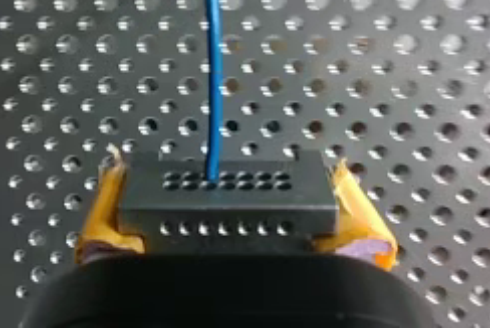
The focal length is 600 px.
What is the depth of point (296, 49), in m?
0.281
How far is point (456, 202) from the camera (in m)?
0.285
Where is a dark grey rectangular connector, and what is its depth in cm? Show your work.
Location: (260, 212)
Edge pixels: (121, 203), (336, 203)
Size in the image = 336 - 121 = 215 px
Actual size ≈ 4.2 cm
Depth = focal length * actual size / size in the image = 600 * 4.2 / 215 = 11.7 cm
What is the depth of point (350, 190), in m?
0.129
